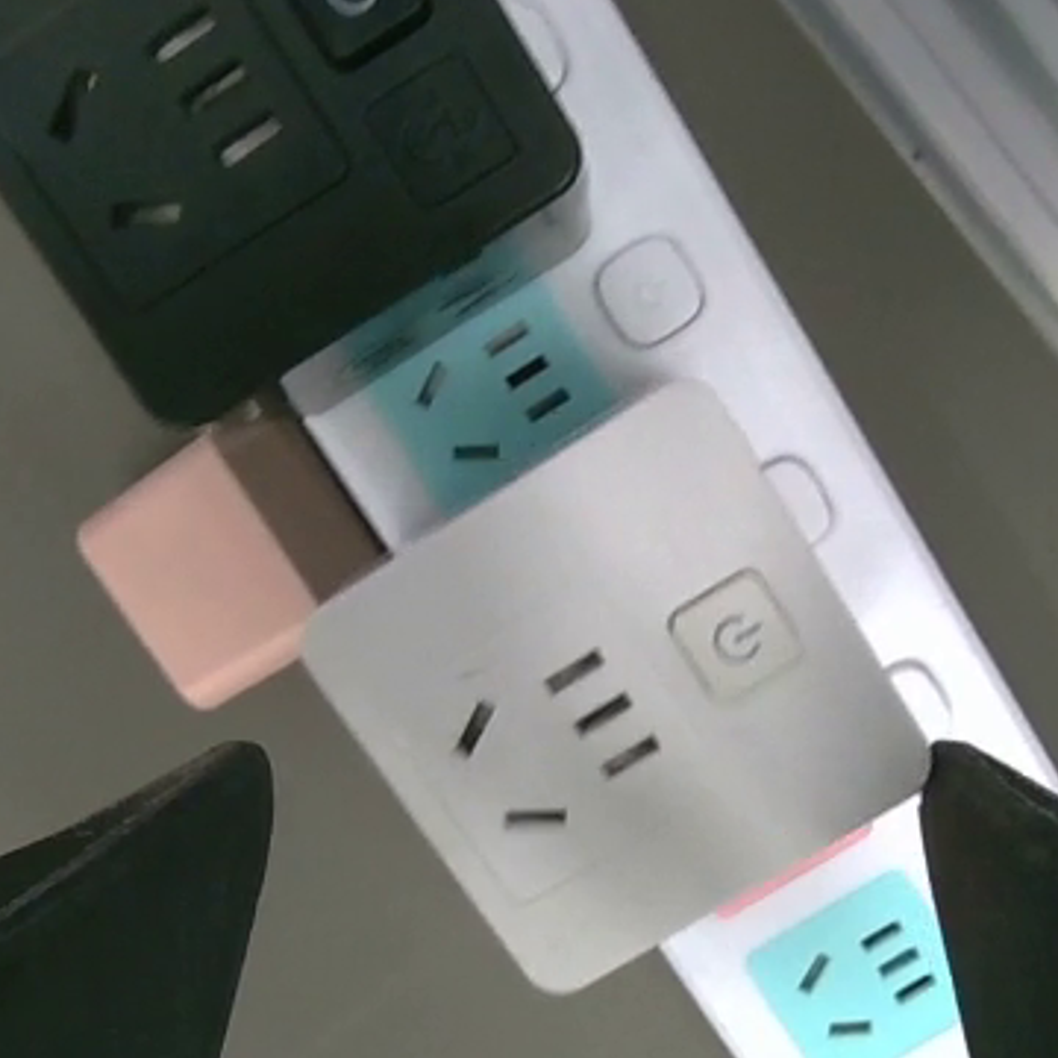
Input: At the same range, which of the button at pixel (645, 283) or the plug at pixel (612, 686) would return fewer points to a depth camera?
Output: The button
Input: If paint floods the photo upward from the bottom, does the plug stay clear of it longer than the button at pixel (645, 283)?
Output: No
